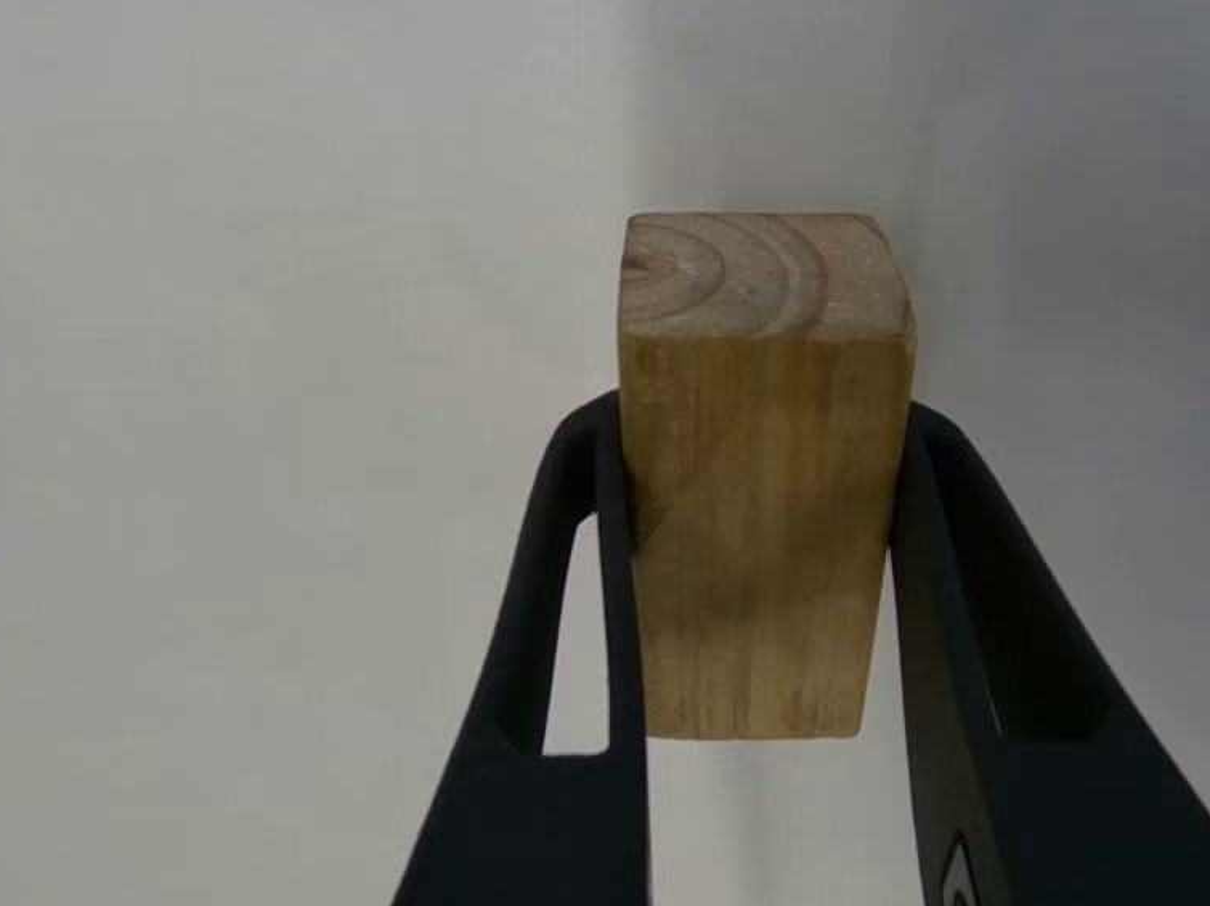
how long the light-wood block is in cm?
6.4
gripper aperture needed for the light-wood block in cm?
2.9
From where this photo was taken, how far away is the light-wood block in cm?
11.1
